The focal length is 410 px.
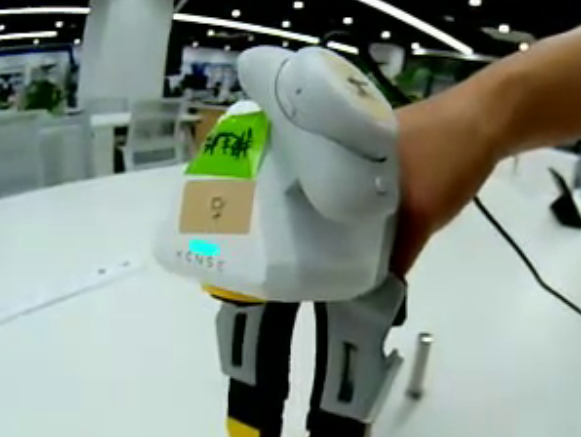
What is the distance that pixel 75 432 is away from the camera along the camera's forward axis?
256 mm

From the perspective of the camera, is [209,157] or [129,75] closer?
[209,157]

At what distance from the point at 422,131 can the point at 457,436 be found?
23.2 cm

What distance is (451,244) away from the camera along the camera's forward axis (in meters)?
0.676

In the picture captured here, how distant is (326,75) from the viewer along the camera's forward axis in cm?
10.0

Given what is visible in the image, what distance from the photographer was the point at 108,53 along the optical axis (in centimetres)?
500.6

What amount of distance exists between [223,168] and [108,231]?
0.624 metres

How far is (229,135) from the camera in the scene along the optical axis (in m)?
0.121

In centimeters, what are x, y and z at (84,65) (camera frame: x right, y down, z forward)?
(-292.4, -206.2, 488.1)

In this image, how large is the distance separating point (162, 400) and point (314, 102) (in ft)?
0.940

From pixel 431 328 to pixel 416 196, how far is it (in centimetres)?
29.8

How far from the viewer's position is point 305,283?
114 mm

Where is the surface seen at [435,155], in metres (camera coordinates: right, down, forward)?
(0.060, -0.027, 0.164)

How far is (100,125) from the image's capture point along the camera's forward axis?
261.4cm

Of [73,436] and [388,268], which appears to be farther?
[73,436]

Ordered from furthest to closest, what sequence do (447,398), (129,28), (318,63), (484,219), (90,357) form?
(129,28), (484,219), (90,357), (447,398), (318,63)

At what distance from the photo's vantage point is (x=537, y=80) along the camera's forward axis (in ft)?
0.529

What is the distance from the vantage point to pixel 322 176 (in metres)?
0.101

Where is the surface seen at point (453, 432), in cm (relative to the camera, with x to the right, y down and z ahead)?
(11.7, 16.3, 26.6)

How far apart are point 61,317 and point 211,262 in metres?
0.391

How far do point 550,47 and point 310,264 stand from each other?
16.1 cm

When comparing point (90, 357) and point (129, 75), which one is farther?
point (129, 75)

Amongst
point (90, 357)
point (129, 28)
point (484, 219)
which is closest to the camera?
point (90, 357)
